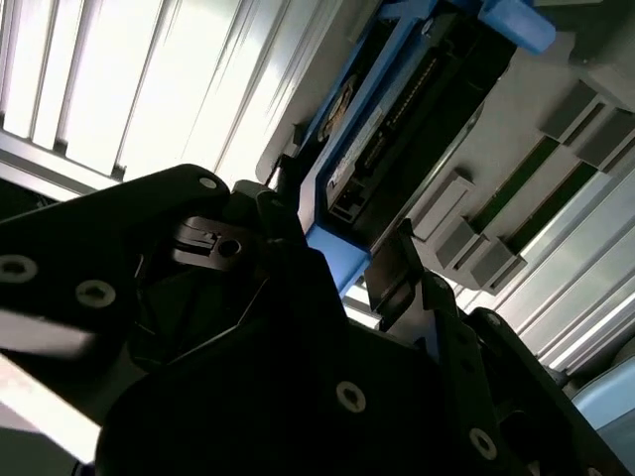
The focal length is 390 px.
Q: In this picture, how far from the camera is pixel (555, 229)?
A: 302 mm
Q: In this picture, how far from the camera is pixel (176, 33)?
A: 230 mm
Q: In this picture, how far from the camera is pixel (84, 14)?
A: 224 mm
